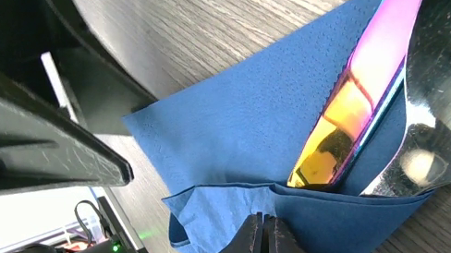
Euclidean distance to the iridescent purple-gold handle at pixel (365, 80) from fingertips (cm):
7.4
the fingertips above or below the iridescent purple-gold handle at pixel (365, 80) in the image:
below
